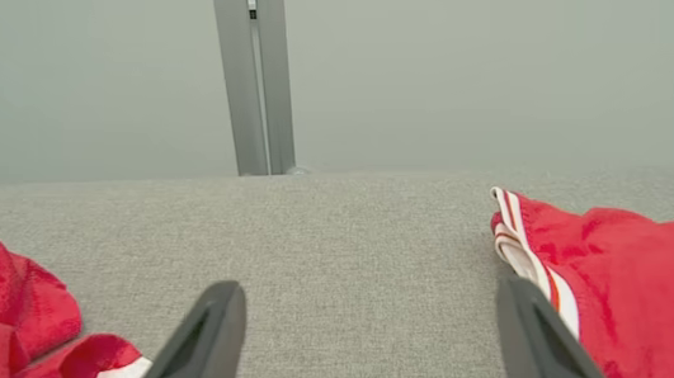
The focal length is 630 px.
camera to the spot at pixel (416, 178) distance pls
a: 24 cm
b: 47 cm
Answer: b
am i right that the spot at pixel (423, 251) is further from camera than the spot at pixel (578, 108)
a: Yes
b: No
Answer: b
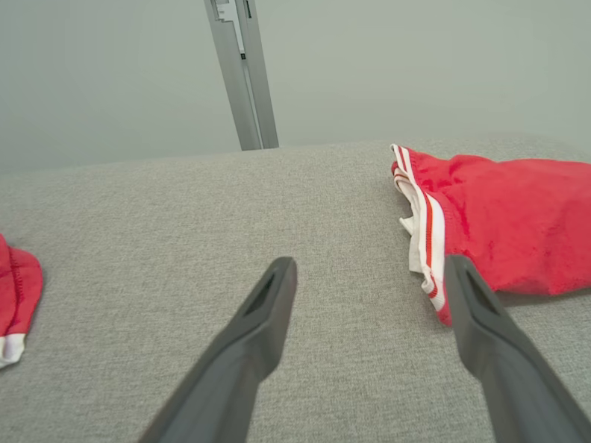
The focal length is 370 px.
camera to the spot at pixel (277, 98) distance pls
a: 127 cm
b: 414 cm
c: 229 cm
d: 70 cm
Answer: d
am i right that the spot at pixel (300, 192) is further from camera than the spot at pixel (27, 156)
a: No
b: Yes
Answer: a
